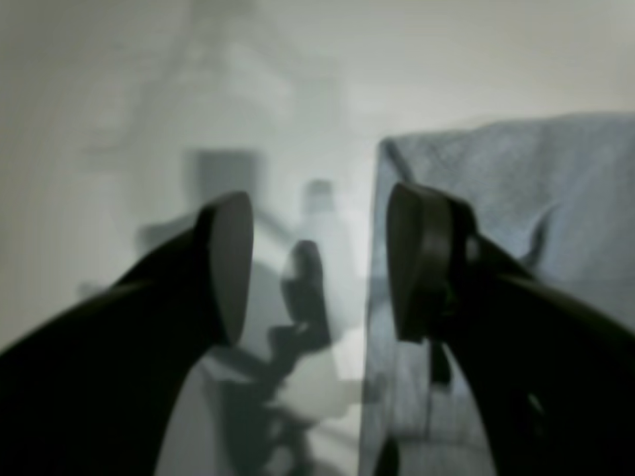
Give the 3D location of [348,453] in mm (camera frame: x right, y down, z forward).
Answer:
(17, 119, 196)

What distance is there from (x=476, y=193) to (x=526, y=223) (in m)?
0.03

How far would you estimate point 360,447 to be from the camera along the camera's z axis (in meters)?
0.20

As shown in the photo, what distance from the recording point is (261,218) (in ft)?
0.69

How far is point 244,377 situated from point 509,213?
0.18m

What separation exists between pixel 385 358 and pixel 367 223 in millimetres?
77

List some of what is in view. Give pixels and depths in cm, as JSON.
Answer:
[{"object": "t-shirt", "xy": [559, 219], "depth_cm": 20.3}]

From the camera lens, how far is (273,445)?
0.647 ft

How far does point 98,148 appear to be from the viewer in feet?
0.71

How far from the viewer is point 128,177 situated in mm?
215

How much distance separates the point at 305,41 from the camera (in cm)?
21.9

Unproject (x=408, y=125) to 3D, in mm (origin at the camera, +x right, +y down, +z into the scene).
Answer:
(55, -67, 215)

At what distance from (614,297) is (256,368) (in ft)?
0.68

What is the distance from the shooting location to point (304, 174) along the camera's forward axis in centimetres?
21.3

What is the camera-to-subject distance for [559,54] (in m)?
0.22
